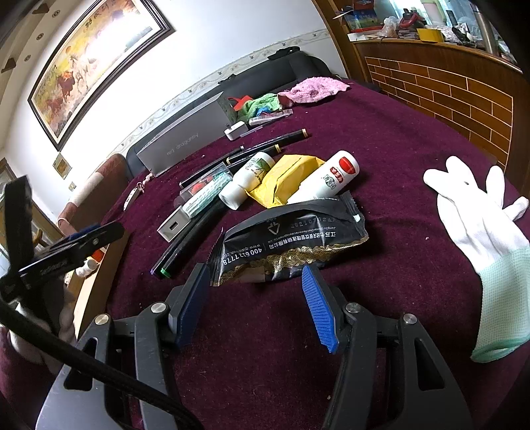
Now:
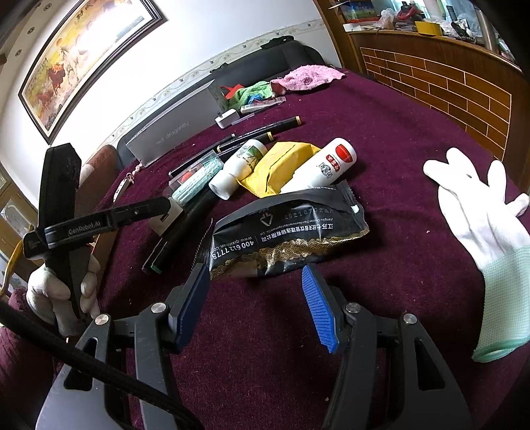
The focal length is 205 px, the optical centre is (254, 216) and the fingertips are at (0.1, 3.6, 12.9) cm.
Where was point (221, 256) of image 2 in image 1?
[231, 262]
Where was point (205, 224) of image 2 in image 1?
[216, 232]
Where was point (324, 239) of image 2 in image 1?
[327, 246]
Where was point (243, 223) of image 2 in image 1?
[252, 231]
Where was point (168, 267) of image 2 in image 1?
[179, 272]
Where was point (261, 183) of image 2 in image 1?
[268, 194]
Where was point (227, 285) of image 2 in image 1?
[235, 290]
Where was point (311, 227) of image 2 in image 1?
[315, 235]
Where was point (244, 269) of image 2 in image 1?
[252, 275]
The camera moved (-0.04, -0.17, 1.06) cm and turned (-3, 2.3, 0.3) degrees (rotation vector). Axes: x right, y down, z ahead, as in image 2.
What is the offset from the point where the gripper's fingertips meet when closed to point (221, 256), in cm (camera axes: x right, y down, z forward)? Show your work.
Same point in image 1: (231, 262)
Lens distortion: small
With the camera's turn undone = (231, 262) rotated by (3, -2.3, -0.3) degrees = (223, 251)
Shift in y = 251 - 256 = -5 px, too small to triangulate
Depth by eye ≈ 13.7 cm
Right of the camera = (x - centre x) × depth / focal length = (221 - 254) × 13.7 / 205 = -2.2 cm
Down from the camera = (y - centre y) × depth / focal length = (256 - 216) × 13.7 / 205 = 2.7 cm
From the fingertips = (right, down, depth) - fingertips = (-2.2, 2.7, 13.7) - (0.1, 3.6, 12.9) = (-2.3, -0.9, 0.8) cm
Between the fingers? maybe
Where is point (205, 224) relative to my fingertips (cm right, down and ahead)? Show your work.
Same point in image 1: (216, 232)
Lens distortion: small
With the camera's turn undone = (216, 232) rotated by (3, -2.3, -0.3) degrees = (208, 222)
Shift in x = 208 - 205 = 3 px, too small to triangulate
Depth by eye ≈ 22.9 cm
Right of the camera = (x - centre x) × depth / focal length = (205 - 254) × 22.9 / 205 = -5.5 cm
Down from the camera = (y - centre y) × depth / focal length = (224 - 216) × 22.9 / 205 = 0.9 cm
From the fingertips = (right, down, depth) - fingertips = (-5.5, 0.9, 22.9) - (0.1, 3.6, 12.9) = (-5.6, -2.7, 10.0) cm
Between the fingers? no
